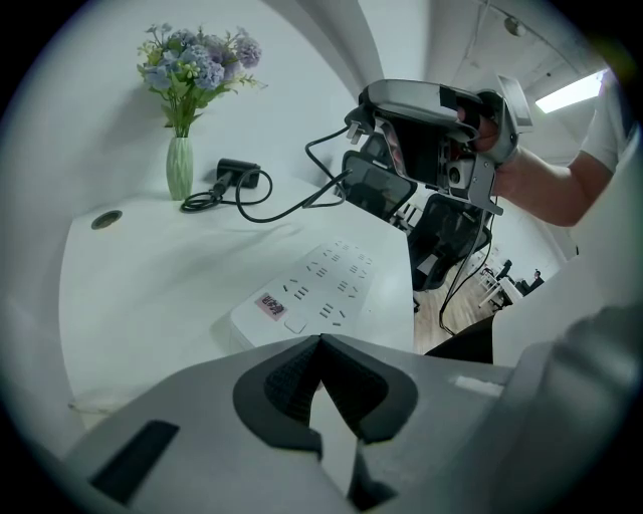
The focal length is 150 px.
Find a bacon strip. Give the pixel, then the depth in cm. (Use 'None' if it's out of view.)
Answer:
None
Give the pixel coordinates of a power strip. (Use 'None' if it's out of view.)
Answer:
column 312, row 288
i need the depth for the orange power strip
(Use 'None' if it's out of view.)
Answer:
None
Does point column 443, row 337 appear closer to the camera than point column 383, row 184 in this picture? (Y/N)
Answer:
N.
